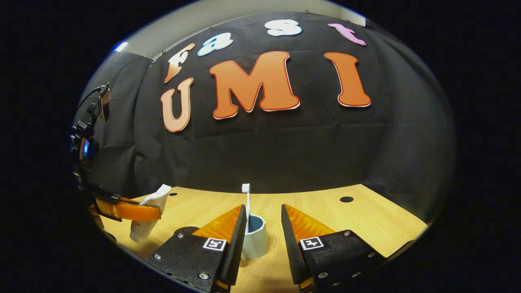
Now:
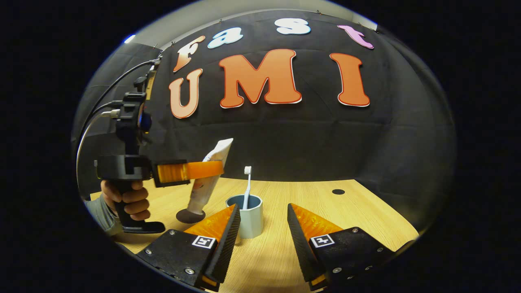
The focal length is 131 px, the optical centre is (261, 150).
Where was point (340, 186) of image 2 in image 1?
[347, 193]
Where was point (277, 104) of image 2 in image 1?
[274, 111]
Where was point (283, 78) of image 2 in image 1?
[278, 82]
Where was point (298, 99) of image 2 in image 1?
[296, 103]
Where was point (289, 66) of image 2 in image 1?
[283, 69]
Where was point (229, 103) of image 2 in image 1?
[222, 113]
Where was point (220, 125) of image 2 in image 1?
[215, 138]
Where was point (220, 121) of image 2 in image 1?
[214, 133]
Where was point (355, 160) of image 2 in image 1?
[361, 164]
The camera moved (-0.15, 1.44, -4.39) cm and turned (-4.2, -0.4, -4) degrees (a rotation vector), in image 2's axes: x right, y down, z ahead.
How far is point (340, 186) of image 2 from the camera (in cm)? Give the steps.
In image 1: (347, 193)
Lens distortion: too large to triangulate
Depth ≈ 50.0 cm
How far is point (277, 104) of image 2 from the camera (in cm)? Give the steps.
In image 1: (274, 111)
Lens distortion: too large to triangulate
Depth ≈ 54.7 cm
